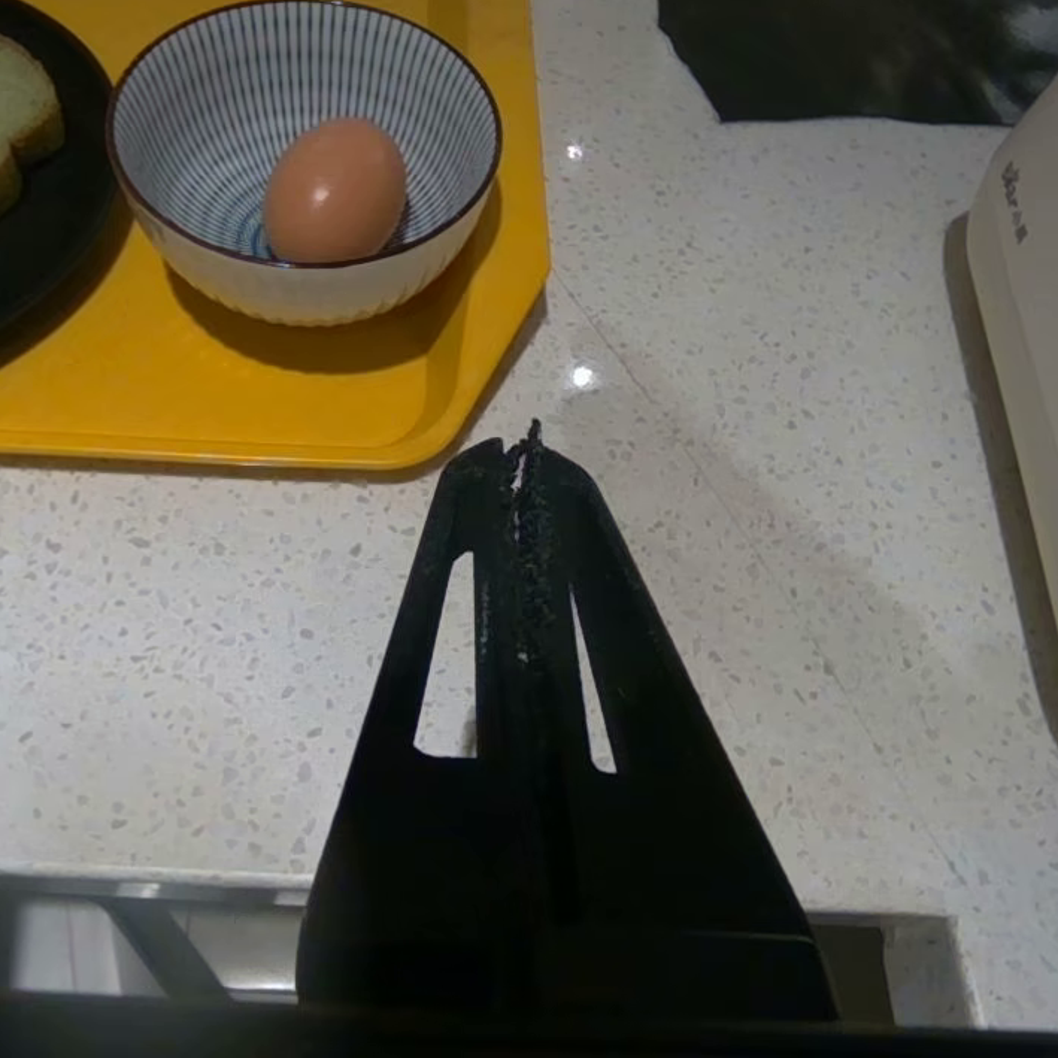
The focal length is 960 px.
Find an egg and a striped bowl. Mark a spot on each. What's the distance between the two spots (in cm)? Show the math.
Egg: at (337, 179), depth ≈ 28.9 cm
Striped bowl: at (272, 67), depth ≈ 31.5 cm
Difference in the image plane ≈ 5.3 cm
Depth difference = 31.5 − 28.9 = 2.6 cm
Distance = √(difference in the image plane² + depth difference²) = √(5.3² + 2.6²) = 5.9 cm
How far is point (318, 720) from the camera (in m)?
0.261
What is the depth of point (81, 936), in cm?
24.3
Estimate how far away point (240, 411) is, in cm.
30.4
